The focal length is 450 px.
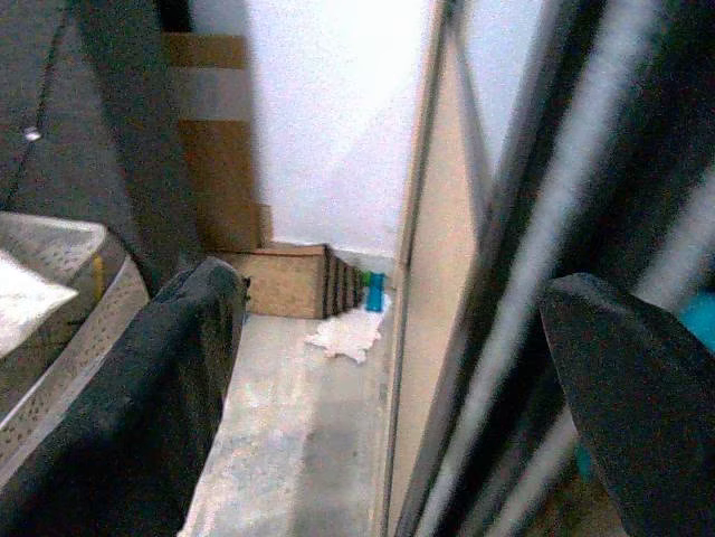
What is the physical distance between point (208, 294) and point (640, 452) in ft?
0.24

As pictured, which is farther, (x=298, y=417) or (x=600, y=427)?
(x=298, y=417)

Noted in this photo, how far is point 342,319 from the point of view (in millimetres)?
1143

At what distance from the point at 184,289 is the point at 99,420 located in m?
0.03

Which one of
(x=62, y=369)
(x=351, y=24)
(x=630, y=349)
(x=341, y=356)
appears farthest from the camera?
(x=341, y=356)

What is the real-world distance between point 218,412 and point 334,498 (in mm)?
879

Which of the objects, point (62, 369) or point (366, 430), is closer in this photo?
point (62, 369)

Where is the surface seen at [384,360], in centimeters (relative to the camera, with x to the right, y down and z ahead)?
(6.8, 22.2, 108.2)

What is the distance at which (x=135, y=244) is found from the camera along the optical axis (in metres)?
0.79

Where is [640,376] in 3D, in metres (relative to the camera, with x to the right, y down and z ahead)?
(0.043, 0.017, 0.069)

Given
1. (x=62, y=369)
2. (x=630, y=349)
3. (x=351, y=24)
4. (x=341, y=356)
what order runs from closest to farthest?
1. (x=630, y=349)
2. (x=62, y=369)
3. (x=351, y=24)
4. (x=341, y=356)

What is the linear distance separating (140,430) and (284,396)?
1004mm

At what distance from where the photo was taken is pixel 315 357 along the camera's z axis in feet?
3.59

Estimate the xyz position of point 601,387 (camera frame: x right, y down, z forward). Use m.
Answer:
(0.043, 0.021, 0.080)

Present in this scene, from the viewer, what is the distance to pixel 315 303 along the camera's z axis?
3.649 ft

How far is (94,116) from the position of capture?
2.171 ft

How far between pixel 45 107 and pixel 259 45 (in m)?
0.42

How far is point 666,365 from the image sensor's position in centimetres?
6.5

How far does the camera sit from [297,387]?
1033 millimetres

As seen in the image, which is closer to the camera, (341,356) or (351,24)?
(351,24)

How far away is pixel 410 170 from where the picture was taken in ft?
3.40

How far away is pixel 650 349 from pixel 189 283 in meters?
0.08

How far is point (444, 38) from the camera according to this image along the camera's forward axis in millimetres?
856
